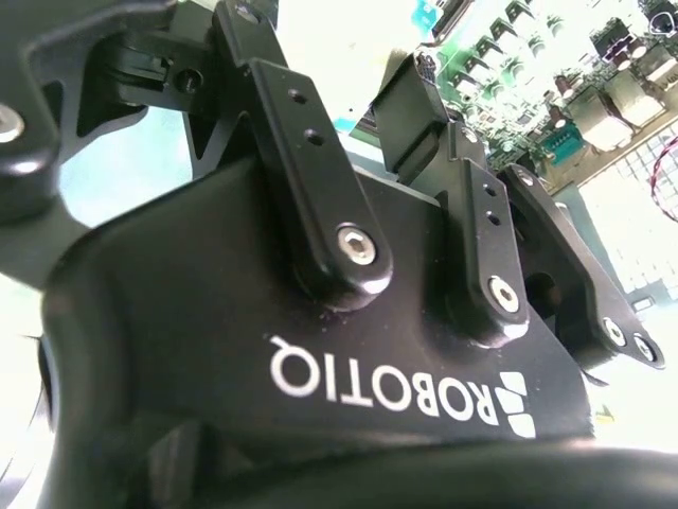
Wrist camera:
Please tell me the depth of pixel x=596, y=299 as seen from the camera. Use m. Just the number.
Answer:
0.109
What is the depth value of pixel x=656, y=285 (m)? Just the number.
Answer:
0.212
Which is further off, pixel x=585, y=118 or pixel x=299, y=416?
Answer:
pixel x=585, y=118
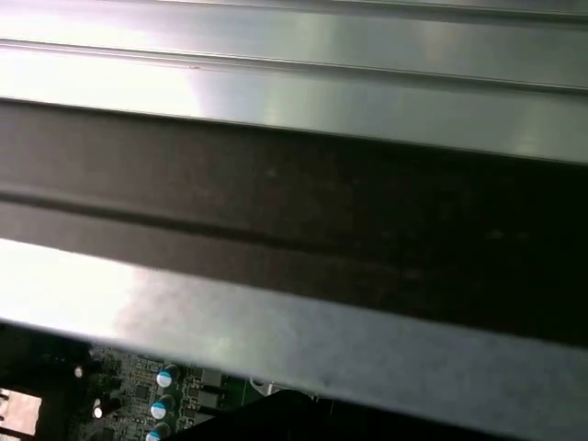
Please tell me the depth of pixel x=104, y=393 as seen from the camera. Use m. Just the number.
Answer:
0.184
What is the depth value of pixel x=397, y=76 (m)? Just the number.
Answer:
0.188
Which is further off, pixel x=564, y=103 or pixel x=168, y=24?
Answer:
pixel x=168, y=24
